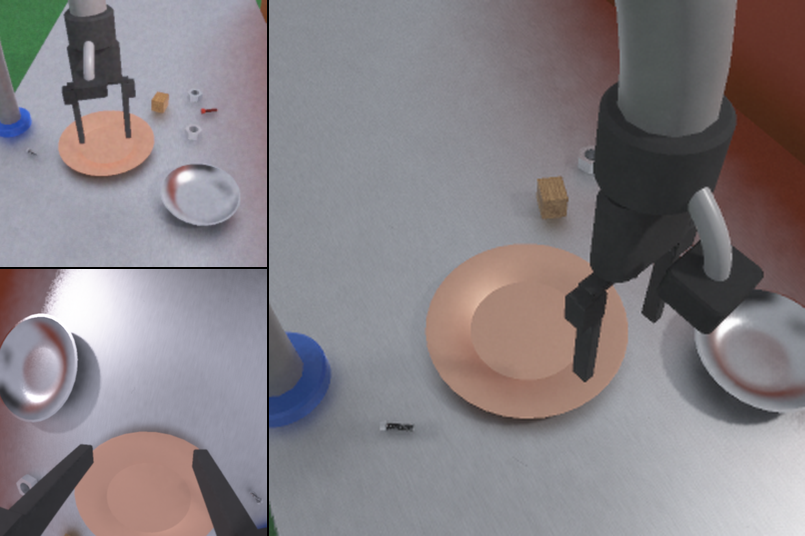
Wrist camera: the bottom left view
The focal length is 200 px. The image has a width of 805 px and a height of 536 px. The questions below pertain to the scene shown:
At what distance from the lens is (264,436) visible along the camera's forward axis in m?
0.225

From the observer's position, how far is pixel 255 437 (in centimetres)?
22.7

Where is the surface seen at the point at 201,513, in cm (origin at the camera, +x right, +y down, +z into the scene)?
(9.0, 15.3, 23.3)

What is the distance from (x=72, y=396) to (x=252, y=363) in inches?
9.38

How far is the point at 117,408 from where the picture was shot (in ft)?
0.814

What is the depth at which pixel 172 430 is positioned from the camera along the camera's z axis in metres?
0.241

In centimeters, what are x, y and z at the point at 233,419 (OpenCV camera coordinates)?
(12.5, 2.1, 23.0)

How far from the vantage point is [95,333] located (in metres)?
0.246

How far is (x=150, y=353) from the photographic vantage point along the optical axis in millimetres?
238

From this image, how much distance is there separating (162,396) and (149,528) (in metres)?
0.193

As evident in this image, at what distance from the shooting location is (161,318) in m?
0.234

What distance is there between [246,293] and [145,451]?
252 mm

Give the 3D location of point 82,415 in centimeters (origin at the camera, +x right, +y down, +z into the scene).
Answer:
(-6.6, 1.7, 25.5)

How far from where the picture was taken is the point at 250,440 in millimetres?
228

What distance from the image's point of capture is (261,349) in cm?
21.8
